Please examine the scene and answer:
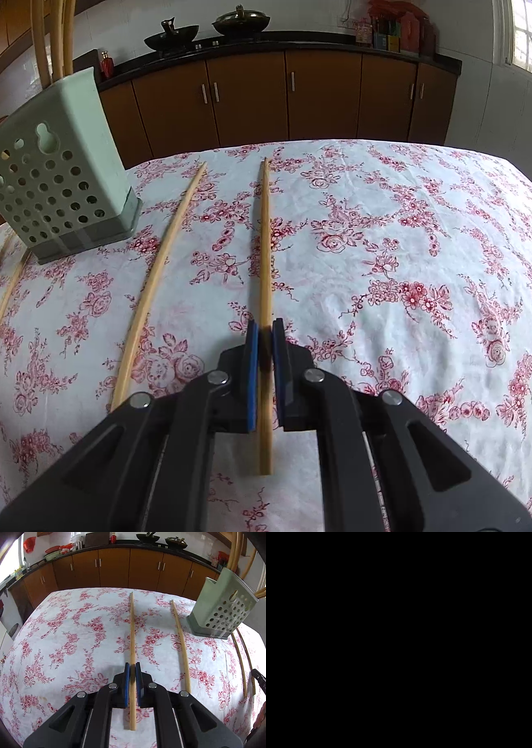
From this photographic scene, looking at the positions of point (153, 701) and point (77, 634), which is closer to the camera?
point (153, 701)

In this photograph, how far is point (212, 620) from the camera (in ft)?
0.475

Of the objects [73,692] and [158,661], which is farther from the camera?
[158,661]

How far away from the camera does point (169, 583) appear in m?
1.121

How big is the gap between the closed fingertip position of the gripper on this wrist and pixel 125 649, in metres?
0.029

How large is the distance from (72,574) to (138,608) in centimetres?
145.0

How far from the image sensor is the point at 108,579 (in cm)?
113.6

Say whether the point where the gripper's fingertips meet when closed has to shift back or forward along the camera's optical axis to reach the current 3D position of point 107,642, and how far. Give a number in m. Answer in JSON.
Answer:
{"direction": "forward", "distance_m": 0.022}

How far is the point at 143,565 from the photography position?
0.964 m

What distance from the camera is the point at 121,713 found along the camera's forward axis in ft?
0.310

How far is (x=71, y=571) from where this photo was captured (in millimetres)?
989

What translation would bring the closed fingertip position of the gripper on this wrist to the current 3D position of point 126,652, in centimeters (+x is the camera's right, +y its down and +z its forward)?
(-0.9, -1.8, 1.4)

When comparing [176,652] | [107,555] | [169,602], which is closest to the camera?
[176,652]

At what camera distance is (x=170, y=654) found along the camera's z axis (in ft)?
0.481

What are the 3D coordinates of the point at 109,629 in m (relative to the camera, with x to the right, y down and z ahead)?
(-0.039, -0.018, 0.168)

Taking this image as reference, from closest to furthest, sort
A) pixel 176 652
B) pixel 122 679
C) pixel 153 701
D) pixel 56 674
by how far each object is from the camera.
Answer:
1. pixel 153 701
2. pixel 122 679
3. pixel 56 674
4. pixel 176 652

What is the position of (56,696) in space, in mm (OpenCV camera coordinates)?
(-101, 75, 92)

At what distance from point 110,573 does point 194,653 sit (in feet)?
4.312

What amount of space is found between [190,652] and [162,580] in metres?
1.260

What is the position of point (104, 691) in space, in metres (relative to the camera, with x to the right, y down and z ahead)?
(-0.021, 0.037, 0.066)

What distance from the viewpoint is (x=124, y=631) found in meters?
0.166

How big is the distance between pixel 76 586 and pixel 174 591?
1.405 m

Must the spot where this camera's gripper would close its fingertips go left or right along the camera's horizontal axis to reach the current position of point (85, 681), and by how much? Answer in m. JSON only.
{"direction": "left", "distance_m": 0.060}

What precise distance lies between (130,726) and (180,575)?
4.664 ft

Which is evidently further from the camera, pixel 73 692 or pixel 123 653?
pixel 123 653

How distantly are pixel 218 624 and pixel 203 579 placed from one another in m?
1.368

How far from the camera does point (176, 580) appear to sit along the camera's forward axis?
1076mm
